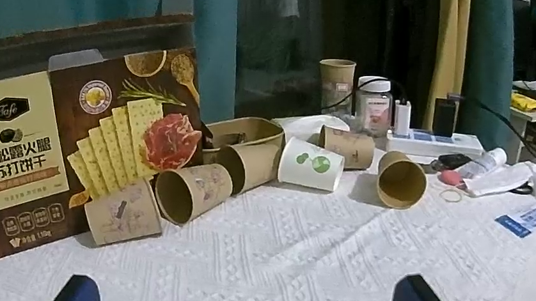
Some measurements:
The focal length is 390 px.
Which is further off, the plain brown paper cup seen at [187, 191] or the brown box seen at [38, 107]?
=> the plain brown paper cup
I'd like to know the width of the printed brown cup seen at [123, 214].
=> 2.4 inches
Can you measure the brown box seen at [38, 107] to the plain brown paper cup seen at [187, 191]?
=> 8.7 inches
